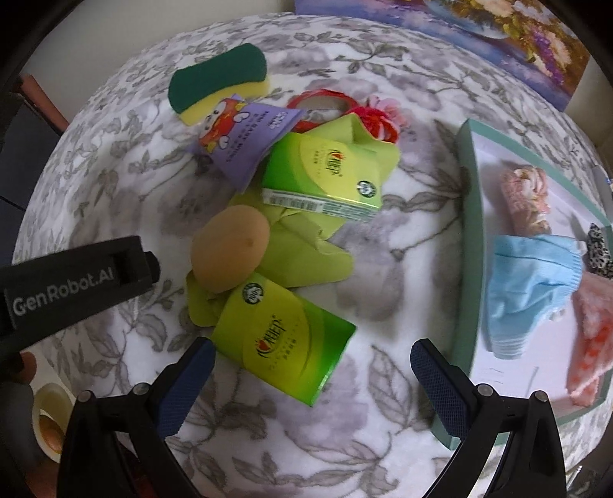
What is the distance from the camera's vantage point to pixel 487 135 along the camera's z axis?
0.132 meters

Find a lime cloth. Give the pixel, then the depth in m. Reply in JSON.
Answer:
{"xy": [306, 252], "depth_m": 0.128}

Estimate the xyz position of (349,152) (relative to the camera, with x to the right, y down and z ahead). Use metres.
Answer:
(0.023, -0.070, 0.126)

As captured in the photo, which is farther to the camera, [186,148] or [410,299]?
[186,148]

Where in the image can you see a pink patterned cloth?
[591,337]

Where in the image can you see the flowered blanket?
(114,161)

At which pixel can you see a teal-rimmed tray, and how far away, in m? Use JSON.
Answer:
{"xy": [469, 214], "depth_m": 0.128}

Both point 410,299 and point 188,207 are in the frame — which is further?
point 188,207

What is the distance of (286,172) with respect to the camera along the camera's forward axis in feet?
0.377

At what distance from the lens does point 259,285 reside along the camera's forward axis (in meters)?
0.116

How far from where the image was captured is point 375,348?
0.129m

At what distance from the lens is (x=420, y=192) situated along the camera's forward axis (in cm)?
14.8

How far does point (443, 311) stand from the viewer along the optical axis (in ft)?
0.428

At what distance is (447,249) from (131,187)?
0.270 metres

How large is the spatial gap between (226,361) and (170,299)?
0.194 feet

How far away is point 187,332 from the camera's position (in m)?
0.136

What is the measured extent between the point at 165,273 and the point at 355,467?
7.31 inches

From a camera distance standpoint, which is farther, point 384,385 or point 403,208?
point 403,208

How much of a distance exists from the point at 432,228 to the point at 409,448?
14.9cm

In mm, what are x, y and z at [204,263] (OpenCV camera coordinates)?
(-55, -3, 114)

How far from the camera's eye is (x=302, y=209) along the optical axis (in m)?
0.129

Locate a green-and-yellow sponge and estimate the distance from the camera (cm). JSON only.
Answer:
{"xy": [220, 82], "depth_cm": 15.0}

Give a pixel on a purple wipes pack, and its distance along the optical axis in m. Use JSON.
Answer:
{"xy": [241, 141], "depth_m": 0.125}
